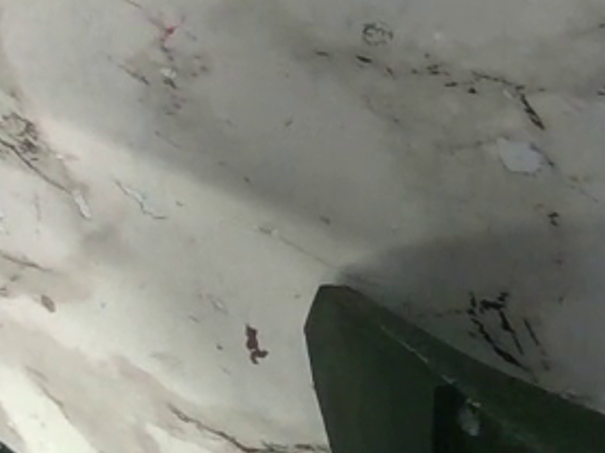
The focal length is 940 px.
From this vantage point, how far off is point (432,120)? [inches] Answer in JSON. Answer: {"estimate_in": 5.1}
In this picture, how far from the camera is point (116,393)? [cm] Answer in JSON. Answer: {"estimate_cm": 20.6}
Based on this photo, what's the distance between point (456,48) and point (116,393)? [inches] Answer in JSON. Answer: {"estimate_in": 4.7}
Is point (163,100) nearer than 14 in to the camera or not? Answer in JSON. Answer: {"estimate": true}
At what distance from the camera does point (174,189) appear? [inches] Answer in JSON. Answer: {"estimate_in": 6.3}
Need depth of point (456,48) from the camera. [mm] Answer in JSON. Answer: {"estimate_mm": 121}
